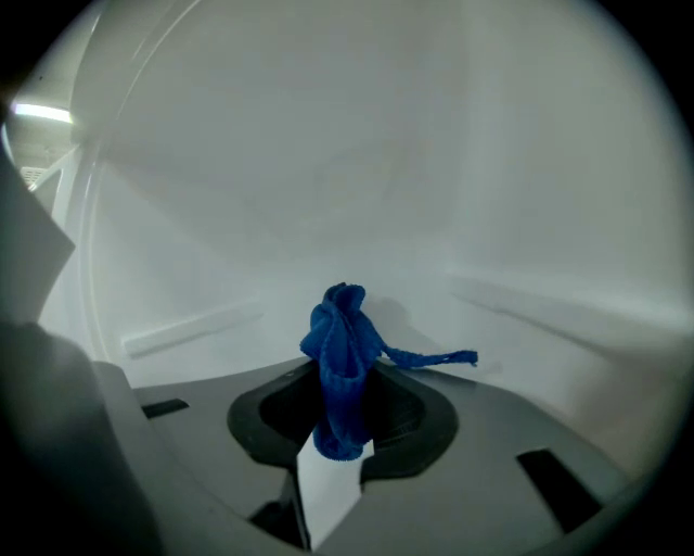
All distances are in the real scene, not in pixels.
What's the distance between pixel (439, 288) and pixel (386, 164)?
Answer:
4.7 in
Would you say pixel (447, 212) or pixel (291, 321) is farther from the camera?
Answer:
Pixel (291, 321)
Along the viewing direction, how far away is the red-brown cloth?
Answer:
Not in the image
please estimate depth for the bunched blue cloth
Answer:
3.8 in
